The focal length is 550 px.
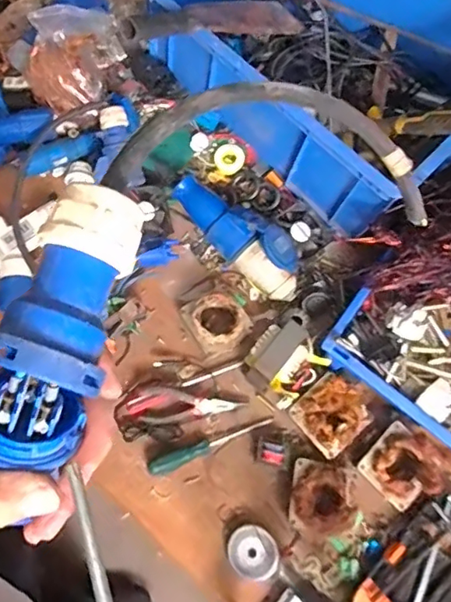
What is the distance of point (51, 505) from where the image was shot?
0.214 meters

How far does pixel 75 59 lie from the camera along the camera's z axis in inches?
29.81

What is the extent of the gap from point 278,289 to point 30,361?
63.4cm

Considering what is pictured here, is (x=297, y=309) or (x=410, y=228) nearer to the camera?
(x=410, y=228)

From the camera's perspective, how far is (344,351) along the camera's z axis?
29.84 inches

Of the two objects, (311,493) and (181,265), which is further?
(181,265)

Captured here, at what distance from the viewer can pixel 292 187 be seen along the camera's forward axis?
860 mm

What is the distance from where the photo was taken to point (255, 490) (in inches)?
30.78

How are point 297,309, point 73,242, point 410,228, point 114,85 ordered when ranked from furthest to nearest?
point 114,85
point 297,309
point 410,228
point 73,242

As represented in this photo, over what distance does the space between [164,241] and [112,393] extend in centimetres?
59.1

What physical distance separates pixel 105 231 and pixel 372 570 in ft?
2.267

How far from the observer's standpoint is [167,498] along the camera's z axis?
2.498 feet

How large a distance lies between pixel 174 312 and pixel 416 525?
41.5 centimetres

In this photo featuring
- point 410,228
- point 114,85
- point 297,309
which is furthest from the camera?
point 114,85

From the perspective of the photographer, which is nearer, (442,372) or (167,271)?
(442,372)

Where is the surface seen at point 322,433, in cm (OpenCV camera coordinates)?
(12.3, 16.8, 76.2)

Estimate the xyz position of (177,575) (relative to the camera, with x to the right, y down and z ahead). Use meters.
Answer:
(-0.119, 0.638, 1.384)

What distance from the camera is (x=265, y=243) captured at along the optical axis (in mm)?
787

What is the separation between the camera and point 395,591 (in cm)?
75.7

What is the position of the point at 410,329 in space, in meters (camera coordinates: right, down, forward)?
(0.239, 0.033, 0.759)

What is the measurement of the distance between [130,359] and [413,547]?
43.2cm

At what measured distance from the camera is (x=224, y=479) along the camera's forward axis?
77.4 centimetres

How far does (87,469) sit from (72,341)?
0.062m
